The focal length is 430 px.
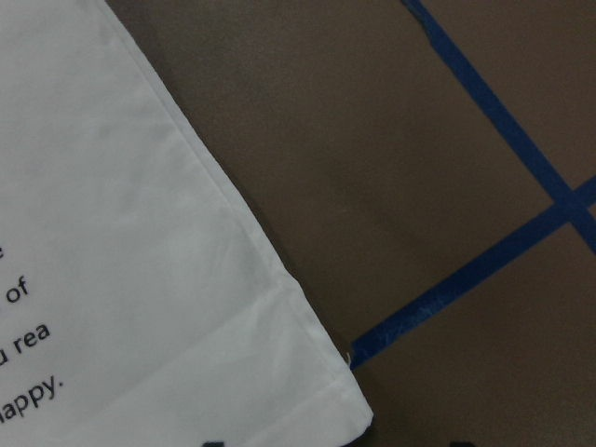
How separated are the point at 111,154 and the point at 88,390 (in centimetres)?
10.9

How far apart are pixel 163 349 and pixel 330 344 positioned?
73 millimetres

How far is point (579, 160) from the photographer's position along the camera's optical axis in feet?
0.652

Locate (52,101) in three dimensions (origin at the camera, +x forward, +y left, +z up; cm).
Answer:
(21.7, 12.4, 6.1)

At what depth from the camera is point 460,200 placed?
0.651 feet

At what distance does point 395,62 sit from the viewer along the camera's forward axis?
212mm

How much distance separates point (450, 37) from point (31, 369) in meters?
0.251

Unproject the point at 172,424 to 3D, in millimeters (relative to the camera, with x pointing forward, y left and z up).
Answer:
(184, 54, -87)

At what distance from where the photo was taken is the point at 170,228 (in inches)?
7.87

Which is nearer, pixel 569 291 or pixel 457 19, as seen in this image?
pixel 569 291

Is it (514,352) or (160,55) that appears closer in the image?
(514,352)

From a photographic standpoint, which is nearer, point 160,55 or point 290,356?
point 290,356

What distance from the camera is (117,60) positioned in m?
0.218

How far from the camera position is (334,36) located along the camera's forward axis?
0.216 m

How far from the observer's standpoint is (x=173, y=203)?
0.202m

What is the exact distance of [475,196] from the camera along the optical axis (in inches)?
7.81

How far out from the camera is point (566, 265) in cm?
19.1

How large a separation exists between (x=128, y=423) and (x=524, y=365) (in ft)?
0.564

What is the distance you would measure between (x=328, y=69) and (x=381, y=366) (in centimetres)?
14.3

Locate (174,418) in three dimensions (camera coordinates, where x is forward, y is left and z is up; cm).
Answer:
(18.4, 5.3, -8.4)

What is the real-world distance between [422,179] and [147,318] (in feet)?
0.461
